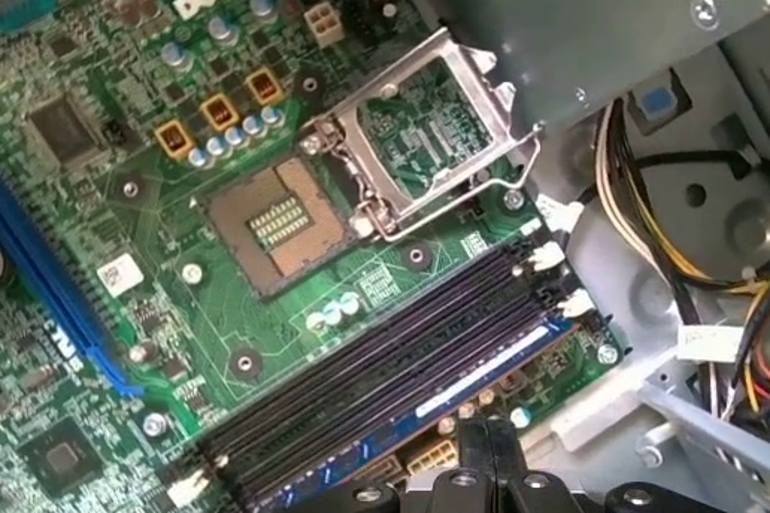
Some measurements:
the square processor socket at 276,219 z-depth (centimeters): 21.8
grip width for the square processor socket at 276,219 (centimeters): 4.0
